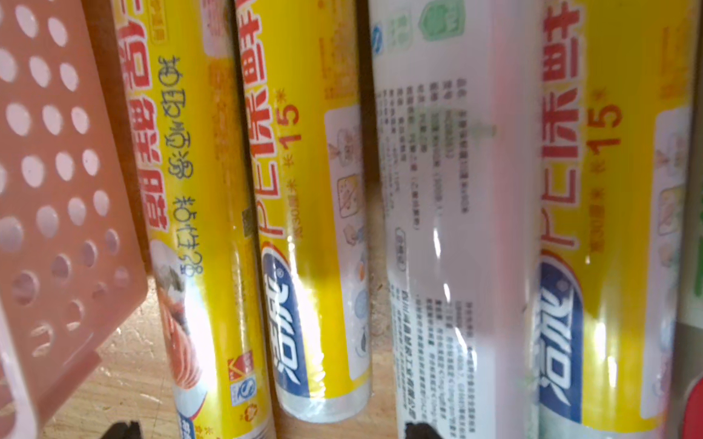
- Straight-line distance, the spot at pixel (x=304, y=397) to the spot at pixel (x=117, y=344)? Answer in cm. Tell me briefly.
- Roughly 10.8 cm.
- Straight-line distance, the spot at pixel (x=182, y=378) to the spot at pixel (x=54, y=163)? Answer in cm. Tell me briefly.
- Roughly 8.8 cm.
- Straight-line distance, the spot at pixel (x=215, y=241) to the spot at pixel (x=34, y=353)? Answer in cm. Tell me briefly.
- Roughly 6.3 cm.
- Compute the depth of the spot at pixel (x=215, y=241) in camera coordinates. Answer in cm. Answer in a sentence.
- I'd estimate 14.1 cm.
